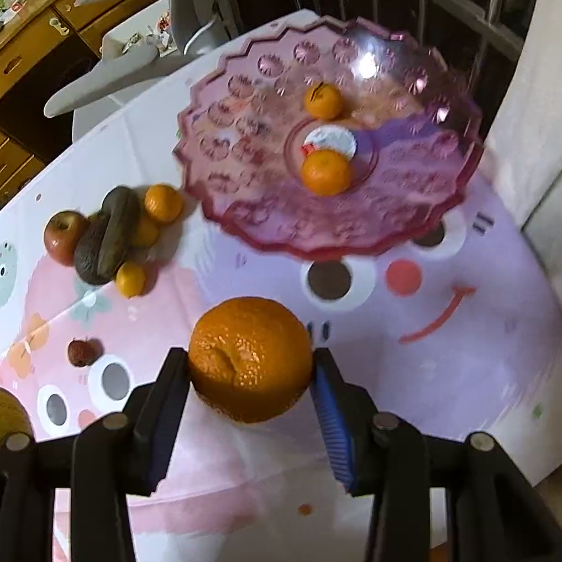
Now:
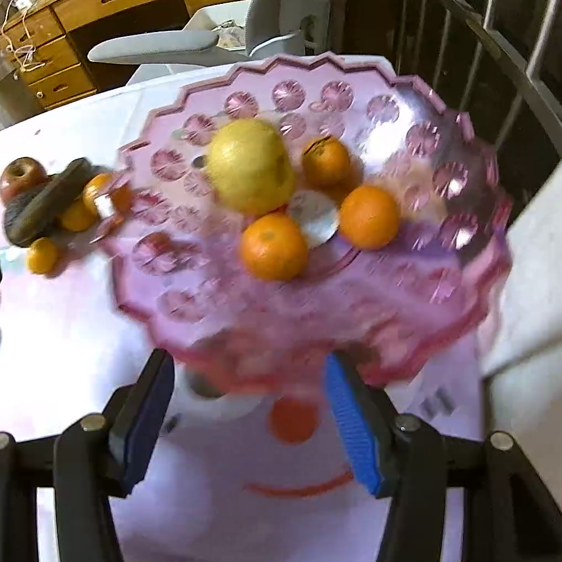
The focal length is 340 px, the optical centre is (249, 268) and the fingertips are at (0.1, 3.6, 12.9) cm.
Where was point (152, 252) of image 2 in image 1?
[247, 211]
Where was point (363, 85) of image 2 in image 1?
[322, 38]
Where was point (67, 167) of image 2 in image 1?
[110, 200]
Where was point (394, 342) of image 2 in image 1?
[436, 193]
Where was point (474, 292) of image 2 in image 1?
[469, 140]
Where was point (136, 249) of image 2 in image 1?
[235, 213]
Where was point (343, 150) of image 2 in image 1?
[333, 89]
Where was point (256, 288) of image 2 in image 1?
[326, 204]
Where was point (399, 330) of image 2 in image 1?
[436, 184]
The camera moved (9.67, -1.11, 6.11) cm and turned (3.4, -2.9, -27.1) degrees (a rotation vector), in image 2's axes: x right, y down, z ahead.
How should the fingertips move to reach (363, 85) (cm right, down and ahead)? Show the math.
Match in image 1: (322, 38)
Lens distortion: too large to triangulate
Estimated depth ≈ 24.6 cm
Right of the camera ≈ 9.7 cm
Down from the camera ≈ -15.4 cm
Offset = (right, down, depth) - fingertips = (9.7, -15.4, 24.6) - (0.1, 3.6, 12.9) = (9.6, -19.0, 11.7) cm
Between the fingers? no
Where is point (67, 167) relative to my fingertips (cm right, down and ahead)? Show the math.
Match in image 1: (110, 200)
Lens distortion: too large to triangulate
Estimated depth ≈ 28.3 cm
Right of the camera ≈ -17.5 cm
Down from the camera ≈ -9.7 cm
Offset = (right, down, depth) - fingertips = (-17.5, -9.7, 28.3) - (0.1, 3.6, 12.9) = (-17.6, -13.3, 15.4) cm
Between the fingers? no
